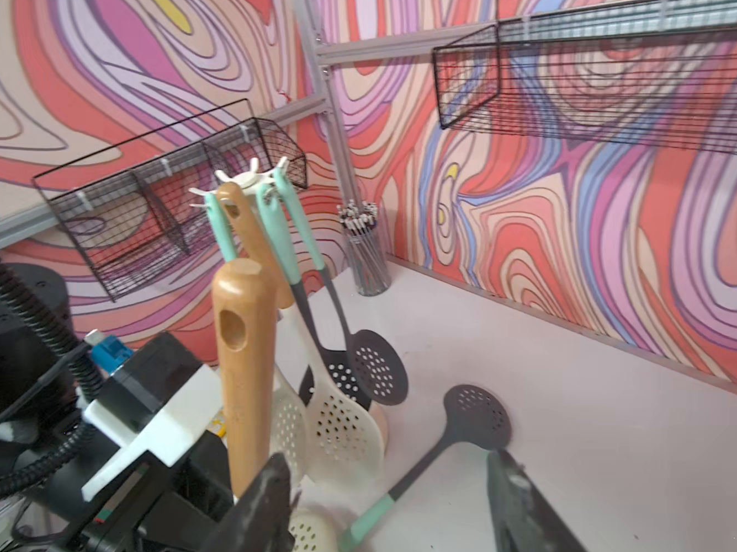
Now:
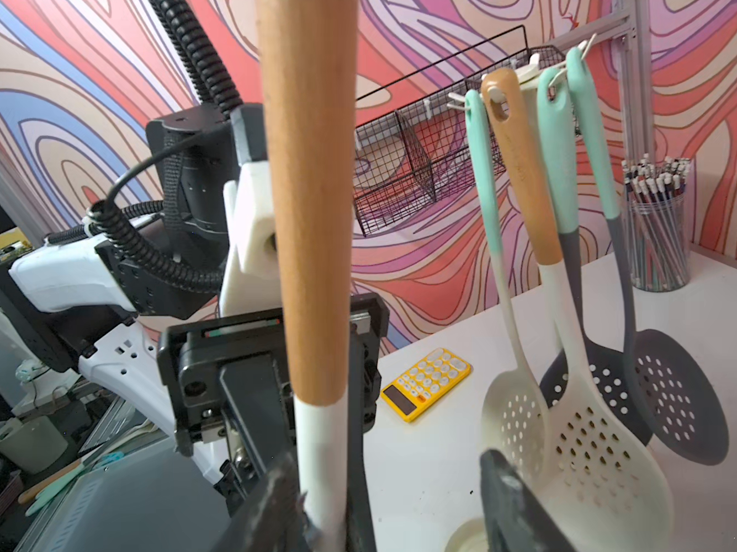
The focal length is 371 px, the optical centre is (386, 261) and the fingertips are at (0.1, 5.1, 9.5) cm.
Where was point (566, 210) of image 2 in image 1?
[291, 270]
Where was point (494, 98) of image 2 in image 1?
[227, 203]
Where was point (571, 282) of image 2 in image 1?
[303, 315]
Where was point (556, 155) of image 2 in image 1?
[278, 239]
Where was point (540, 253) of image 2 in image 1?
[278, 301]
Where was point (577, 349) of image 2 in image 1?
[315, 359]
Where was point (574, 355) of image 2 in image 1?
[315, 364]
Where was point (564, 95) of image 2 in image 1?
[275, 200]
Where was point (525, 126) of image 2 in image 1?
[253, 221]
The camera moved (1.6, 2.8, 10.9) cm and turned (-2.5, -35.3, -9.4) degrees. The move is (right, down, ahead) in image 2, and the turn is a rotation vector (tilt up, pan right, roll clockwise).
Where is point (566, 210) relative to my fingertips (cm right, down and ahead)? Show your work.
In image 1: (291, 270)
Lens distortion: small, but non-square pixels can throw off triangulation
Depth by eye ≈ 25.2 cm
Right of the camera ≈ 12.3 cm
Down from the camera ≈ -3.2 cm
From the fingertips = (right, down, depth) - fingertips = (12.3, -3.2, 25.2) - (0.1, 5.1, 9.5) = (12.2, -8.3, 15.7) cm
Between the fingers? no
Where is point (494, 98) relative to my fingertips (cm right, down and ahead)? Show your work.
In image 1: (227, 203)
Lens distortion: small
With the camera's turn undone = (227, 203) rotated by (2.5, 35.3, 9.4) degrees = (477, 184)
Parallax in y = 184 - 98 = 86 px
Pixels from centre = 184 - 261 = -77 px
Depth = (focal length × move down - pixels from centre × move ahead) / parallax = (371 × 2.8 - (-77) × 10.9) / 86 = (1038.8 - (-839.3)) / 86 = 1878.1 / 86 = 21.8 cm
Right of the camera ≈ 6.5 cm
Down from the camera ≈ -9.0 cm
From the fingertips = (right, down, depth) - fingertips = (6.5, -9.0, 21.8) - (0.1, 5.1, 9.5) = (6.4, -14.1, 12.3) cm
Between the fingers? no
